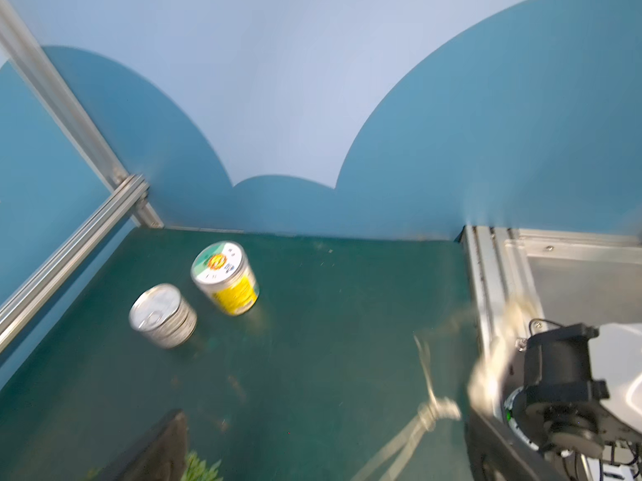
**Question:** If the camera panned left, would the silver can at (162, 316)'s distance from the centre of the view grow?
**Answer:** no

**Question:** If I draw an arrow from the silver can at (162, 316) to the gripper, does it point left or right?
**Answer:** right

